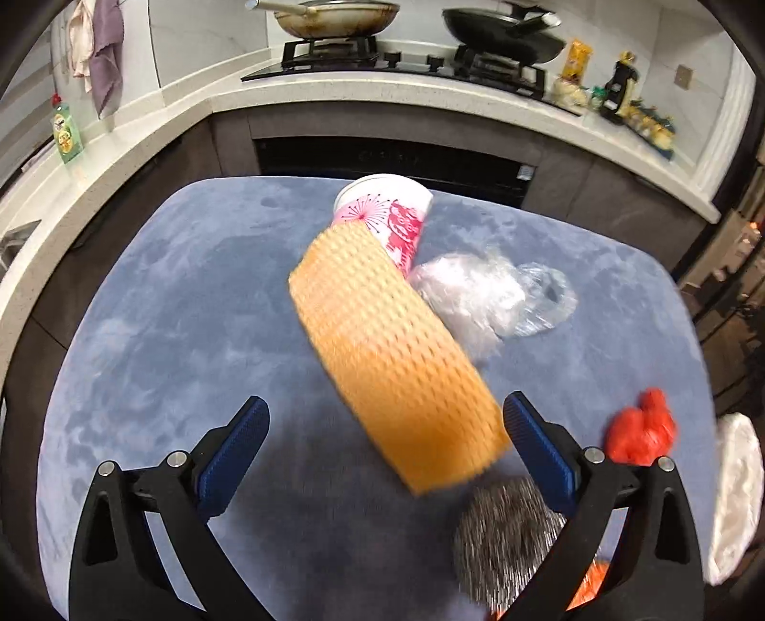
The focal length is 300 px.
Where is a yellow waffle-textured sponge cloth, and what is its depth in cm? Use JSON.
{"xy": [387, 353], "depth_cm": 12.7}
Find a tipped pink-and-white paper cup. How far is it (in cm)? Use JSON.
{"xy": [387, 216], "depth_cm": 17.2}
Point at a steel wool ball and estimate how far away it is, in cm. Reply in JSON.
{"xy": [506, 540], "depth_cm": 9.4}
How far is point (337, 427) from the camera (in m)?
0.155
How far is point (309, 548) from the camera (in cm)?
11.3
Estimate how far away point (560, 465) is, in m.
0.064
